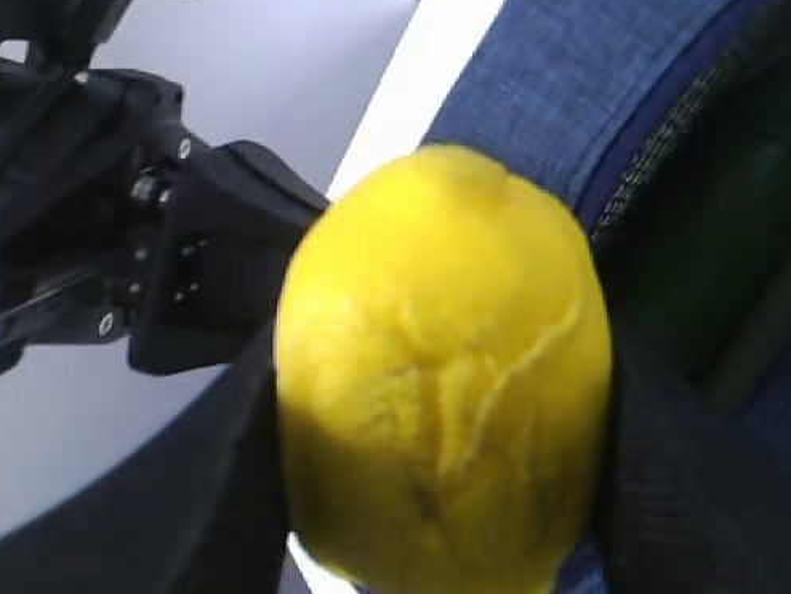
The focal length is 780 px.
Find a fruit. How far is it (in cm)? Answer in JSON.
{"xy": [444, 377], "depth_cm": 8.9}
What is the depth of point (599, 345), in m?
0.100
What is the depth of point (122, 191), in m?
0.208
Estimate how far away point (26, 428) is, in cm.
61.9
